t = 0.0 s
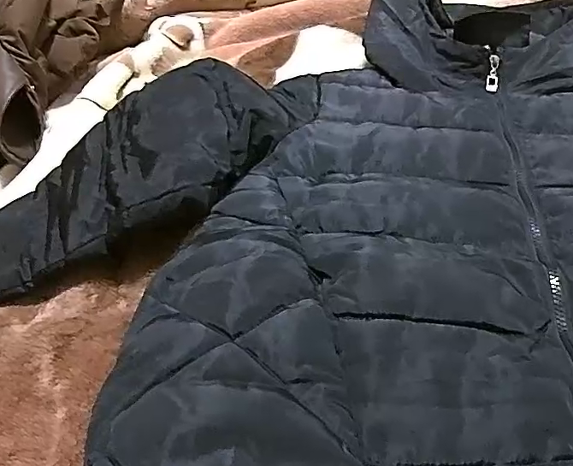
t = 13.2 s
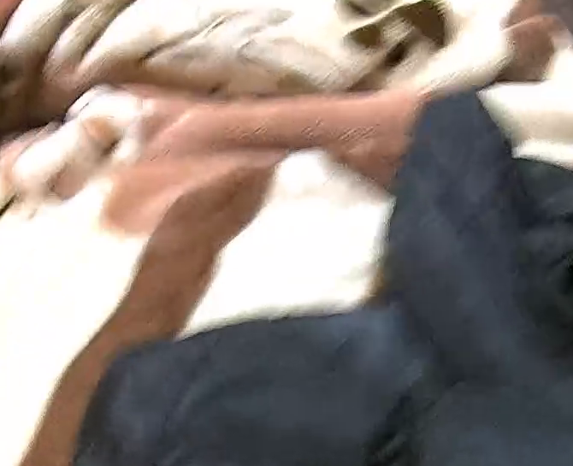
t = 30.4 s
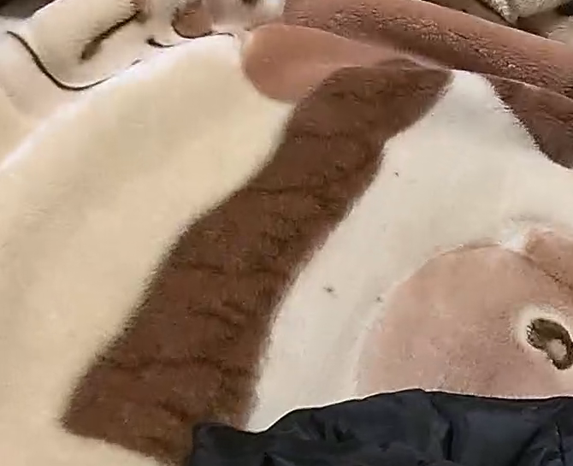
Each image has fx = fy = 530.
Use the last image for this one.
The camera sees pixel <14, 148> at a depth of 0.248 meters.
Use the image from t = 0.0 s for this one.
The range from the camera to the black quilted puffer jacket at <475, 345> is 0.257 meters.
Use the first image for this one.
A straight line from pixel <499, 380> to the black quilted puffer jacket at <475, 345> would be 0.024 meters long.
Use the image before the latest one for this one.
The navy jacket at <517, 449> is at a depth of 0.163 meters.
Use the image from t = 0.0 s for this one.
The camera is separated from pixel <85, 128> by 0.582 meters.
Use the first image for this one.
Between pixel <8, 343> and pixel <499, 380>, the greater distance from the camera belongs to pixel <8, 343>.
